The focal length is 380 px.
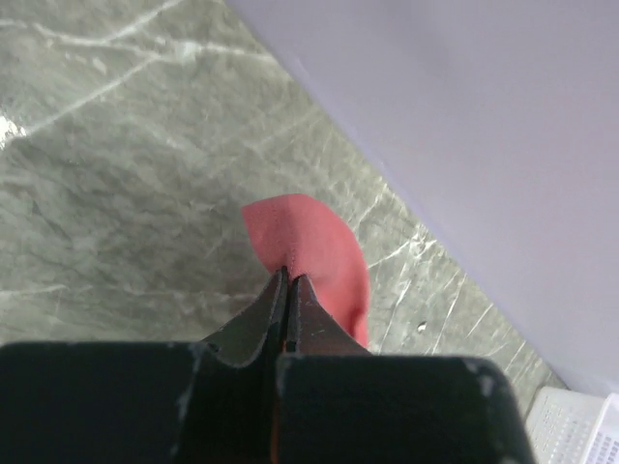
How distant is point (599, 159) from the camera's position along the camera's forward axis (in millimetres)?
201

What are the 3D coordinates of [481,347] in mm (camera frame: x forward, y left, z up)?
(535, -246, -161)

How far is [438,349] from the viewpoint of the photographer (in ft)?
1.555

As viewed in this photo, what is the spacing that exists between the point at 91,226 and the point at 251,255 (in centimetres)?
11.4

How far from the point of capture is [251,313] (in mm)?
98

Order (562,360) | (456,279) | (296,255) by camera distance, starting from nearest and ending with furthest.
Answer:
(296,255), (456,279), (562,360)

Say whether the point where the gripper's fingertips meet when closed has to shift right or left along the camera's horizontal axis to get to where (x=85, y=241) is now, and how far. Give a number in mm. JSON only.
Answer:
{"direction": "left", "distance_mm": 132}

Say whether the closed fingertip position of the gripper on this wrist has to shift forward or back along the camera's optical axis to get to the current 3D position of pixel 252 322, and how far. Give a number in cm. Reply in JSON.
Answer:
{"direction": "back", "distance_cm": 5.8}

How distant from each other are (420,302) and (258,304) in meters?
0.364

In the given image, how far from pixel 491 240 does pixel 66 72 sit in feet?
1.179

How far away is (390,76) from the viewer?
0.784ft

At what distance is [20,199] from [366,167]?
0.260 meters

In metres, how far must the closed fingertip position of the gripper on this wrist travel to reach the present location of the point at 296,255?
0.017

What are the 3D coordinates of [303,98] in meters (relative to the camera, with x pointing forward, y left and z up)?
(0.300, 0.004, 0.108)

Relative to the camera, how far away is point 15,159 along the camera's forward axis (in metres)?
0.206

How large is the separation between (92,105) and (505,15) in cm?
22.2

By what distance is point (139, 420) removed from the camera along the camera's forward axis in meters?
0.030

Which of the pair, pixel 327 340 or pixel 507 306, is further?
pixel 507 306

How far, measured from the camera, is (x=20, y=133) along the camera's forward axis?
20.5 cm

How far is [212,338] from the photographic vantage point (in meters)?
0.082

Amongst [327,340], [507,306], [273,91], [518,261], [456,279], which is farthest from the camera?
[507,306]

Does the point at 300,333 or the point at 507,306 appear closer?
the point at 300,333

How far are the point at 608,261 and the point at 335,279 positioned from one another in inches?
9.09

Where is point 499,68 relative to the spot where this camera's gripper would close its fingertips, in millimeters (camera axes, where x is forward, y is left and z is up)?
(38, -101, 101)

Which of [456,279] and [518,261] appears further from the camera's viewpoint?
[456,279]

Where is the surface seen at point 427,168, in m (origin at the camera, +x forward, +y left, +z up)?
(0.313, -0.099, 0.055)

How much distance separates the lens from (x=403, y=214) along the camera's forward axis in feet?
1.283
